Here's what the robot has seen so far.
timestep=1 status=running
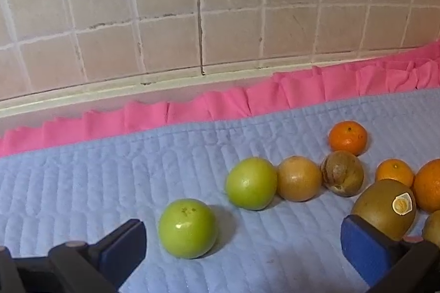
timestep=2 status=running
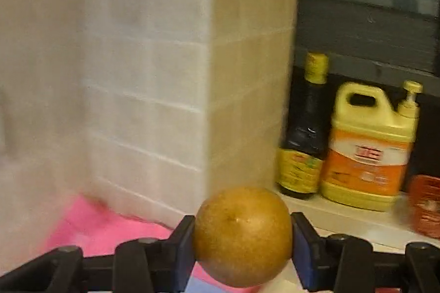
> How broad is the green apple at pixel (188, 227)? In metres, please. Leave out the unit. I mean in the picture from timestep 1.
0.048
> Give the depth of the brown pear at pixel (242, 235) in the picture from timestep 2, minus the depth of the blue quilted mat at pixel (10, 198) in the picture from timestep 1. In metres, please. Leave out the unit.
-0.181
